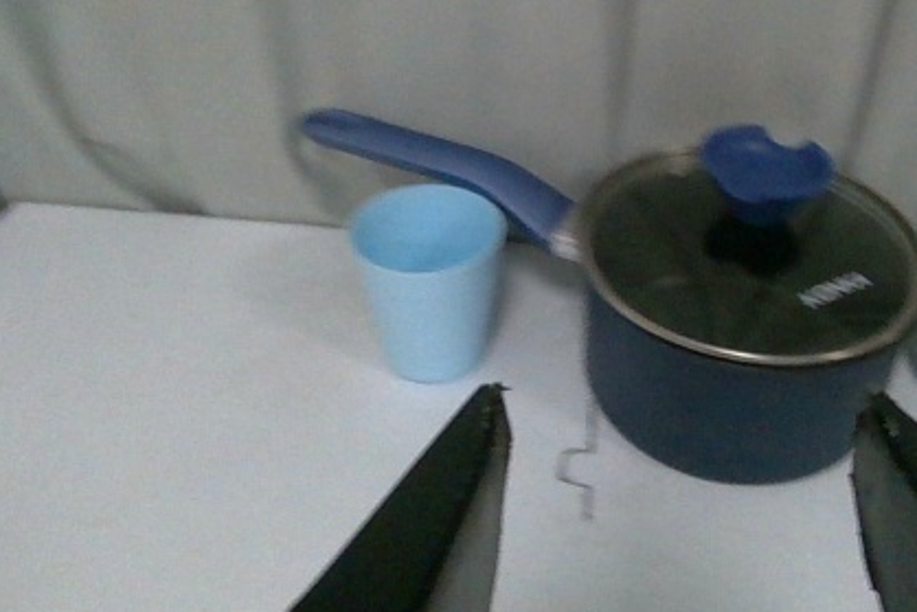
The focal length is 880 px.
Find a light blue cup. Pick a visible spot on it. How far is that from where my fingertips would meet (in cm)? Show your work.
Where the fingertips would meet: pixel (658, 392), depth ≈ 10.2 cm
Light blue cup: pixel (424, 240), depth ≈ 48.2 cm
Ahead = object depth - fingertip depth = 48.2 - 10.2 = 38.0 cm
Right of the fingertips ≈ -9.5 cm
Down from the fingertips ≈ -0.4 cm
Straight-line distance = sqrt(ahead^2 + right^2 + down^2) = sqrt(38.0^2 + (-9.5)^2 + (-0.4)^2) = 39.2 cm
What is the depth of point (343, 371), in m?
0.478
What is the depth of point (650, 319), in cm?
38.2
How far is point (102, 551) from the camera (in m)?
0.385
